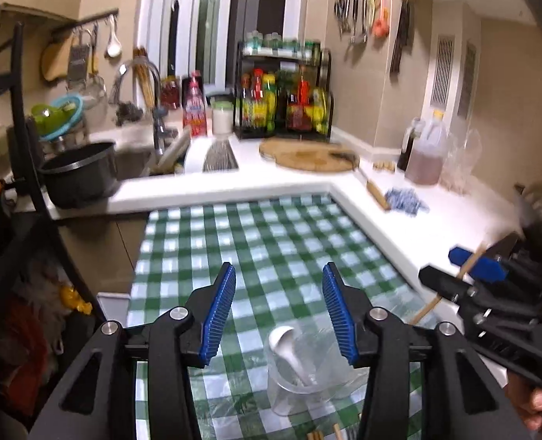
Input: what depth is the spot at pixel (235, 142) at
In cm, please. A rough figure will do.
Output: 90 centimeters
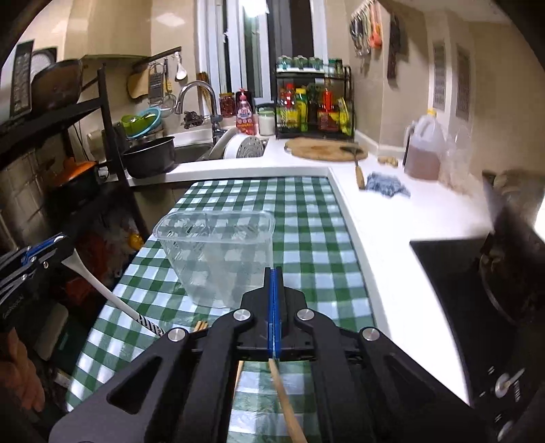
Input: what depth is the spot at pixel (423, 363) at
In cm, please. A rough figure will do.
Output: 16 centimeters
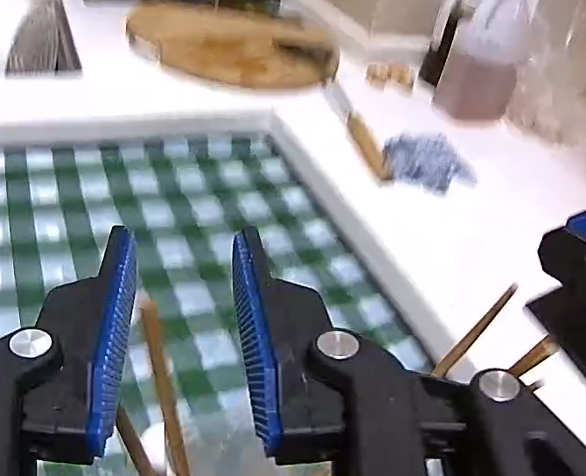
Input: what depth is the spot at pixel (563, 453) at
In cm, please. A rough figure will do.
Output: 7 centimeters
